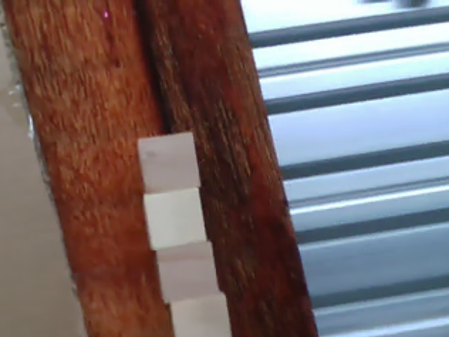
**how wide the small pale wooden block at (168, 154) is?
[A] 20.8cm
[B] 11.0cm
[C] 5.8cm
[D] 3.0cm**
D

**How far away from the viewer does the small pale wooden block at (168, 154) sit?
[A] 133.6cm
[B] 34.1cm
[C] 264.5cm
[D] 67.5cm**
B

